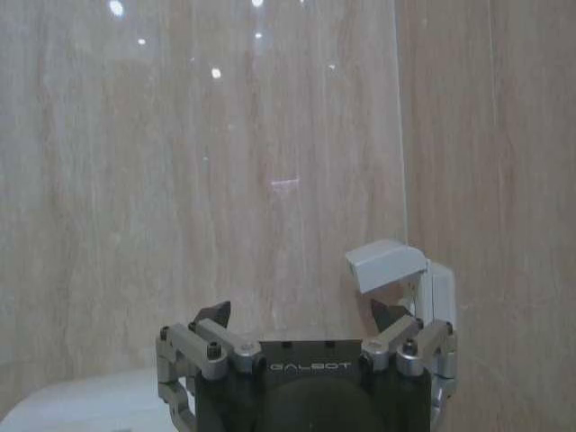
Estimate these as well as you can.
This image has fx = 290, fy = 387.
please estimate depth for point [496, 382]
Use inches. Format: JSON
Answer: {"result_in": 15.3}
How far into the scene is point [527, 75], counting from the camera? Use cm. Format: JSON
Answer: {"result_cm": 31.1}
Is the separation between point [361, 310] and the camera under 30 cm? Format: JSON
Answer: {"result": false}
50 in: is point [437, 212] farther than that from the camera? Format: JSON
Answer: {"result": false}
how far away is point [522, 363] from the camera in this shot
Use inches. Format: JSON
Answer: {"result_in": 13.5}
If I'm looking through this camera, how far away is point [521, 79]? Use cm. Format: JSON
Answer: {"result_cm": 31.8}
